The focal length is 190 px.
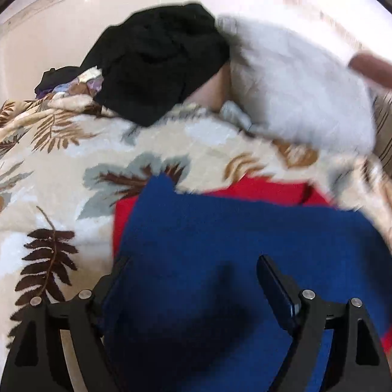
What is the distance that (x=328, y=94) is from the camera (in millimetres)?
332

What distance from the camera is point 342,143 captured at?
1.166 ft

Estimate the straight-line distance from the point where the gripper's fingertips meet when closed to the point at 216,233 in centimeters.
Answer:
3.4

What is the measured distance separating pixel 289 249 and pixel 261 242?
0.096 feet

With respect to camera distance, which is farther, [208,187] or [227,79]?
[227,79]

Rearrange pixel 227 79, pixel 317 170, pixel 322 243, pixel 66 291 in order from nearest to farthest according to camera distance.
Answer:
1. pixel 66 291
2. pixel 322 243
3. pixel 317 170
4. pixel 227 79

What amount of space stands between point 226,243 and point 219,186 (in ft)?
0.340

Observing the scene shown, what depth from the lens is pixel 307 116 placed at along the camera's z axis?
1.027ft

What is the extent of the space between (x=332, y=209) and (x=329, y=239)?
0.231ft

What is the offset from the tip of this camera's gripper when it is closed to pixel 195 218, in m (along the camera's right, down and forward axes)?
(0.000, -0.023, 0.033)

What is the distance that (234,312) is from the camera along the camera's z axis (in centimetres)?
10.8

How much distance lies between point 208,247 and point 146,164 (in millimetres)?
152

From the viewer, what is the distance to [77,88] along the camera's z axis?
33.8 cm

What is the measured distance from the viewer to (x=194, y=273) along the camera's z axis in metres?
0.124

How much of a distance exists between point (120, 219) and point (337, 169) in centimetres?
42.2

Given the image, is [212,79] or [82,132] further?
[212,79]

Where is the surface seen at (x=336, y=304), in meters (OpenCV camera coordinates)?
(0.070, 0.052, 0.059)

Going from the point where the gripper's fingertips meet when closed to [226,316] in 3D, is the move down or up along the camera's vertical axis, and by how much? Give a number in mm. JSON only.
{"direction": "down", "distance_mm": 38}

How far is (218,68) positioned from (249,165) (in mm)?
290

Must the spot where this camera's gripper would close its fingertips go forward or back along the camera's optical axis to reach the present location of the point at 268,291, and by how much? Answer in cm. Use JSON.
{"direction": "back", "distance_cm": 4.1}

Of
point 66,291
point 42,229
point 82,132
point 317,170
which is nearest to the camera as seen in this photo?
point 66,291

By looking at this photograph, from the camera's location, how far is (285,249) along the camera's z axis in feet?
0.497

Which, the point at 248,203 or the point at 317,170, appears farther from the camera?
the point at 317,170

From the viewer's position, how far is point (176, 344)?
0.290 feet

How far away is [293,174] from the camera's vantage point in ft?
0.943

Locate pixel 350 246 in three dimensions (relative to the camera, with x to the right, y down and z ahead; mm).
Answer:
(191, 59, 163)

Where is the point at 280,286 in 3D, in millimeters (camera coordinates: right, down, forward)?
(43, 45, 78)
